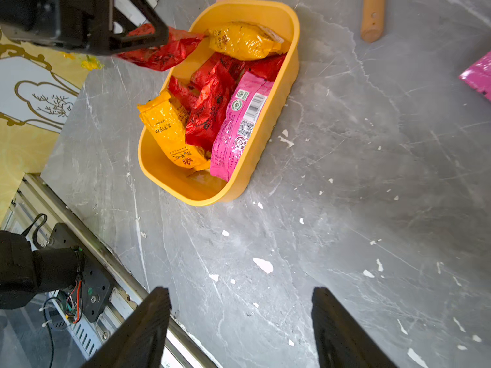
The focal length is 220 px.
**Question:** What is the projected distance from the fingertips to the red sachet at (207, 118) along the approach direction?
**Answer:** 8.2 inches

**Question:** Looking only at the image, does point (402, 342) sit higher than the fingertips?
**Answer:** No

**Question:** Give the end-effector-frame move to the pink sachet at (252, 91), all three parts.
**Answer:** Right 0.8 inches, up 2.0 inches, forward 8.5 inches

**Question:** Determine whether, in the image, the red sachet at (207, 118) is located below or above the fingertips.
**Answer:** Above

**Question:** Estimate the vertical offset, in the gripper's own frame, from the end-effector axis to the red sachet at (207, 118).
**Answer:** Up 0.9 inches

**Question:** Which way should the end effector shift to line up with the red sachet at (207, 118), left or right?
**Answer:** Left

